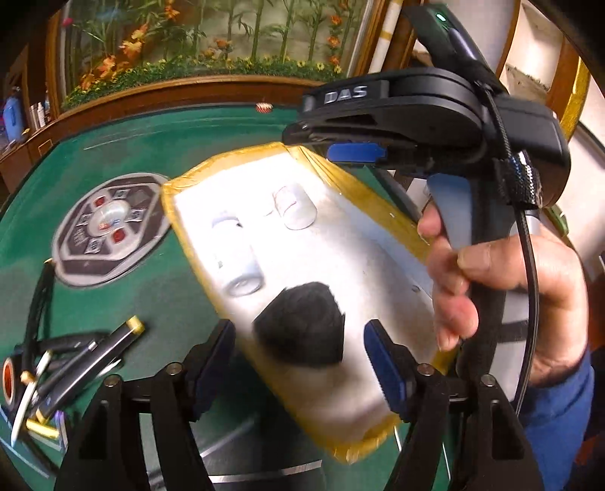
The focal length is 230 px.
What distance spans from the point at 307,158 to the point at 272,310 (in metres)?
0.213

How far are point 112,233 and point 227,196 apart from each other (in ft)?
0.472

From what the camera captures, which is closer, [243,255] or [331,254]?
[243,255]

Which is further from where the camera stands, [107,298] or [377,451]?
[107,298]

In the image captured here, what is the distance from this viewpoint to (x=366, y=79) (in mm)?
70

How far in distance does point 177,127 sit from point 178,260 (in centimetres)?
35.4

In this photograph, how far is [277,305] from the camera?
157mm

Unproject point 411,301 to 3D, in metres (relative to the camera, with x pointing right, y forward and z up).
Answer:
(0.113, 0.211, -0.040)

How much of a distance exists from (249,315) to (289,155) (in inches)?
8.41

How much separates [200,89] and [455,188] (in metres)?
1.233

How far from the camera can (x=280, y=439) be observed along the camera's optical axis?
128 mm

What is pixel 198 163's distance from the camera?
0.300 meters

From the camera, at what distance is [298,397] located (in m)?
0.142

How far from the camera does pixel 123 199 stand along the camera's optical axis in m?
0.232

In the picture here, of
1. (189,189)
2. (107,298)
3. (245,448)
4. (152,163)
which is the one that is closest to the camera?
(245,448)

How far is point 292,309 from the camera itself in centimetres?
15.4

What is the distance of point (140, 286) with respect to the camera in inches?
6.90

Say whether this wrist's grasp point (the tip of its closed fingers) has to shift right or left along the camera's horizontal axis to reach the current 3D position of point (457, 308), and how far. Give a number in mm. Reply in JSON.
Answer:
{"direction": "right", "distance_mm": 76}

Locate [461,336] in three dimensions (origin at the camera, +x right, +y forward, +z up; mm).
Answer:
(81, 91, -38)

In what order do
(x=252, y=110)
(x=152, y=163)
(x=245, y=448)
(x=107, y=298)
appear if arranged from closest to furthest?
(x=245, y=448) → (x=107, y=298) → (x=152, y=163) → (x=252, y=110)

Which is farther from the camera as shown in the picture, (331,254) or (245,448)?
(331,254)

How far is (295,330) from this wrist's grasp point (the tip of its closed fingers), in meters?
0.020

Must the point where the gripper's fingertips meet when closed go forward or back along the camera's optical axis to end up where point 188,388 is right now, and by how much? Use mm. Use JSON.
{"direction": "back", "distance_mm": 65}

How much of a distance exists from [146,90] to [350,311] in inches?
50.76

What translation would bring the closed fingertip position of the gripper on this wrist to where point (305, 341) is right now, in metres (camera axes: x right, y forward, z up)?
(0.004, 0.017, -0.019)

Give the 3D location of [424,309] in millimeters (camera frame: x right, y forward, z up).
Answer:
(126, 207, -49)

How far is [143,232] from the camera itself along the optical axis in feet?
0.687
